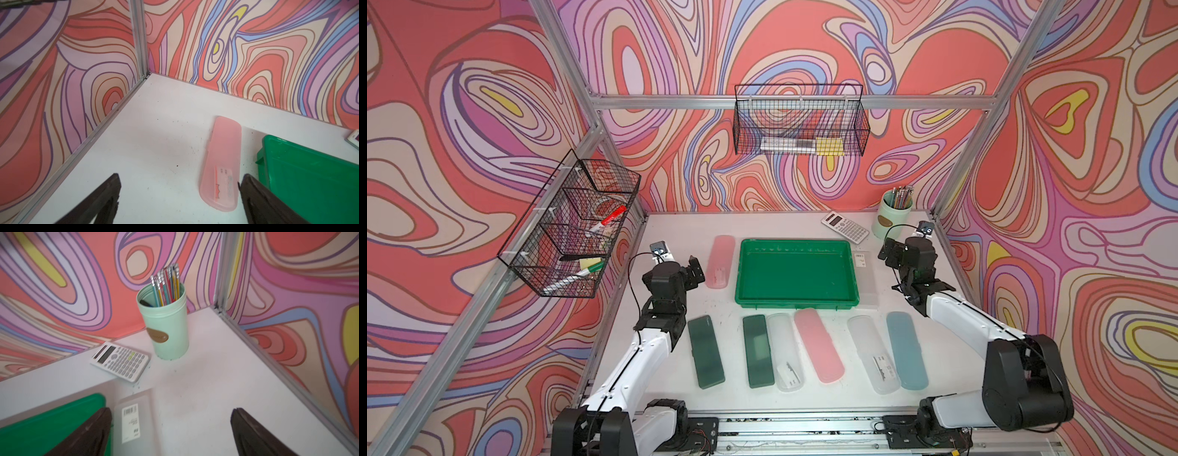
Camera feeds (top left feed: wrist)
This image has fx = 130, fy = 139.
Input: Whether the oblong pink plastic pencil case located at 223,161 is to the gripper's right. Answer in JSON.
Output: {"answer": true}
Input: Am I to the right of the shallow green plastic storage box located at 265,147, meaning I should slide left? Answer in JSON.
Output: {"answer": false}
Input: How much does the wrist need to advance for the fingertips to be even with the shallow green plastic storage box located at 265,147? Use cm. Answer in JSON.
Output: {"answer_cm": 14.7}
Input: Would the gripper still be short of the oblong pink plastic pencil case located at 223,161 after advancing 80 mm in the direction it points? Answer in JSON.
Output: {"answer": true}
